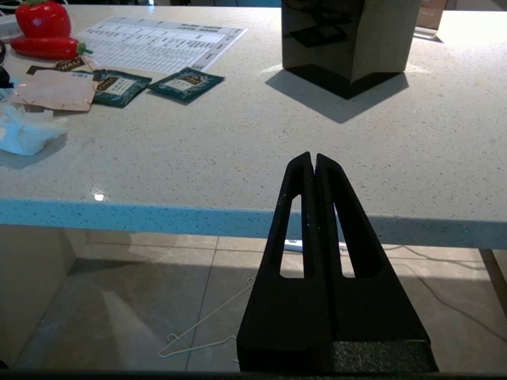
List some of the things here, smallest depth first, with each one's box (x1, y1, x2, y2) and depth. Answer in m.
- beige paper packet: [8, 71, 98, 111]; 0.482 m
- green tea packet: [93, 70, 152, 108]; 0.500 m
- green tea packet: [147, 68, 225, 103]; 0.509 m
- red chili pepper: [11, 37, 92, 60]; 0.584 m

